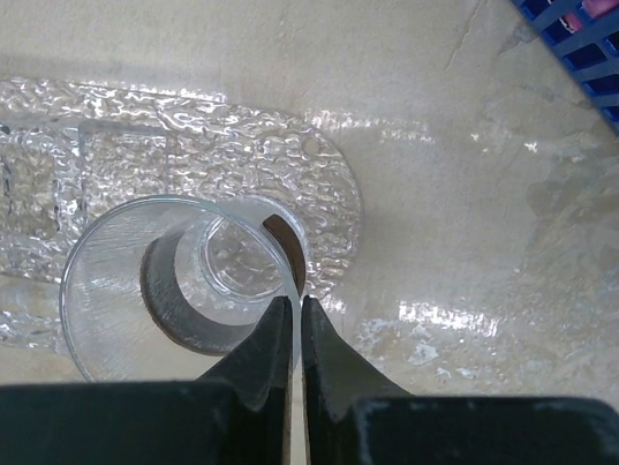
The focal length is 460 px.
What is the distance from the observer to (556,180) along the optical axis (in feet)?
0.773

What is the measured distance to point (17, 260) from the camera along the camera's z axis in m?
0.269

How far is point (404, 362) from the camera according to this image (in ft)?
0.855

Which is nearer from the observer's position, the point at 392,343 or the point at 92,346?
the point at 92,346

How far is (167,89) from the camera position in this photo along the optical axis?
9.67 inches

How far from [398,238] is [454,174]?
0.145ft

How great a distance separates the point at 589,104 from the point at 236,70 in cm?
17.9

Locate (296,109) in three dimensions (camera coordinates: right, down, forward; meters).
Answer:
(-0.007, -0.065, 0.241)

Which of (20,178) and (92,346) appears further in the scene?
(20,178)

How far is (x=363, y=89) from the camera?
237 millimetres

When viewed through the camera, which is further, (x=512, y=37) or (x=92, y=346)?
(x=512, y=37)

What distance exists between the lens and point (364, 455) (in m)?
0.032

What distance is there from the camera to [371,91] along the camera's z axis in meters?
0.237

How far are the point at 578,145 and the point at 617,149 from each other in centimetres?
1.9

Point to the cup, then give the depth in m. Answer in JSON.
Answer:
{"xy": [121, 292], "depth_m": 0.166}

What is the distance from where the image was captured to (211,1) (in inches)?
9.29

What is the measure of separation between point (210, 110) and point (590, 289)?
0.226 metres

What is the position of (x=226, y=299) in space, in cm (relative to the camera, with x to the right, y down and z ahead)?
(-4.3, 3.4, 23.1)
